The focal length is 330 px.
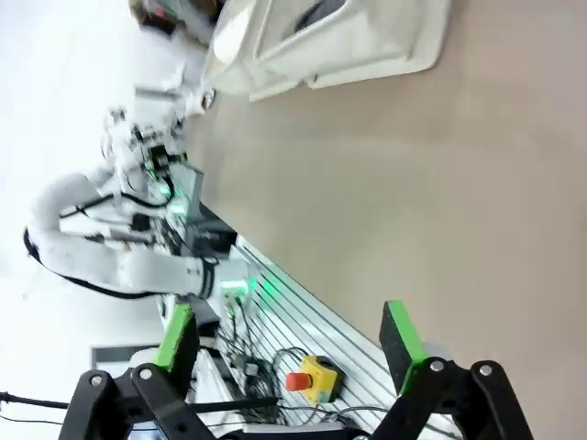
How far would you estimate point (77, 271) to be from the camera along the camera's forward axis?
2.500 feet

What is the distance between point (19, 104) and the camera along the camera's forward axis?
3391mm

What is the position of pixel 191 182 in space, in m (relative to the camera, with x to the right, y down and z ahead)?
(-0.641, -0.270, 1.989)

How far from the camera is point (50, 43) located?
3.612 m

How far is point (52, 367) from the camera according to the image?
2.441 m

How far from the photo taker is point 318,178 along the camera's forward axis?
505 mm

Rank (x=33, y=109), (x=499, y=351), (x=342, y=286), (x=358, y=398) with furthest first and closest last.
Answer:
1. (x=33, y=109)
2. (x=358, y=398)
3. (x=342, y=286)
4. (x=499, y=351)

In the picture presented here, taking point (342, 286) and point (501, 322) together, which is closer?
point (501, 322)

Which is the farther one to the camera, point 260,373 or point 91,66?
point 91,66

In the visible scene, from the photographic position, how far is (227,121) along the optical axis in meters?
0.971

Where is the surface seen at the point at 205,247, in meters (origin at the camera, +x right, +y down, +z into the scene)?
(-0.550, 0.133, 2.016)

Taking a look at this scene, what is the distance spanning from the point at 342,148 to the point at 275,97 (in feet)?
0.989

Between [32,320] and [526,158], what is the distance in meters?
4.220

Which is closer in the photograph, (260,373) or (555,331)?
(555,331)

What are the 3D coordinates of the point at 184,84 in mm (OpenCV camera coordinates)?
(-763, -984, 2090)

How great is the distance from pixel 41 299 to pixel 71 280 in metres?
3.521

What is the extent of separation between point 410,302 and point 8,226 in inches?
194.86

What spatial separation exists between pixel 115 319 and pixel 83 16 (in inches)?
187.60

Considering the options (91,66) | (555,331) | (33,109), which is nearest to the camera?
(555,331)

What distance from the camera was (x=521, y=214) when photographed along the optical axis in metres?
0.236

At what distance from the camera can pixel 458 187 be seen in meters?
0.296

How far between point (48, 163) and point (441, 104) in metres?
4.959

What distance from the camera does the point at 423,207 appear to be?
331 mm
